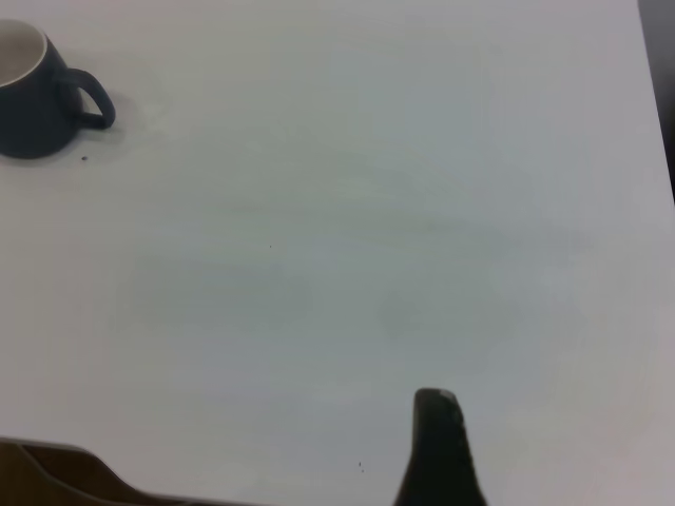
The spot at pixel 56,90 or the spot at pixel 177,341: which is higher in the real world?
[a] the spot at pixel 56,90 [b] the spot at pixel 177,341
[a]
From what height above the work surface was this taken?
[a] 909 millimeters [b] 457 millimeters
[b]
